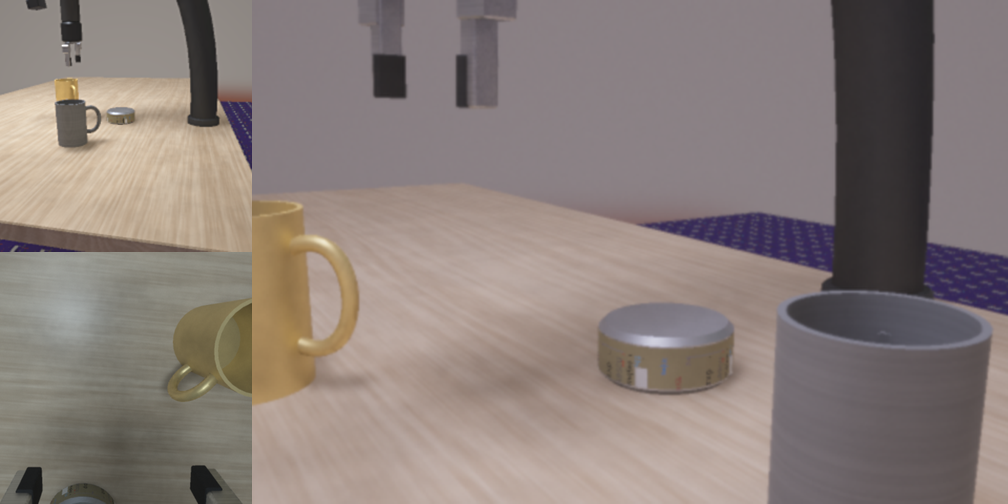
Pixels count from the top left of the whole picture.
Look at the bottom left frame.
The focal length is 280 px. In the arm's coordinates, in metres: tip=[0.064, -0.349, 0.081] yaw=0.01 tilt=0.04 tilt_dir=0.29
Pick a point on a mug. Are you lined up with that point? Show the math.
Mug: at (246, 349)
Where the gripper would land: (101, 401)
Offset right in the image ~ 0.156 m
Offset up in the image ~ 0.060 m
Image right, in the arm's axes = (cos(yaw), sin(yaw)) = (cos(0.01), sin(0.01)) = (1.000, 0.010)
Image up, in the arm's axes = (-sin(yaw), cos(yaw)) = (-0.010, 1.000)
Move = offset right * image right + offset up * image up = 0.156 * (1.000, 0.010) + 0.060 * (-0.010, 1.000) = (0.155, 0.062) m
Goal = tip + move = (0.064, -0.349) + (0.155, 0.062) = (0.219, -0.287) m
Distance to move = sqrt(0.155**2 + 0.062**2) = 0.167 m
Lined up (within 0.02 m)? 0.167 >= 0.02, so no
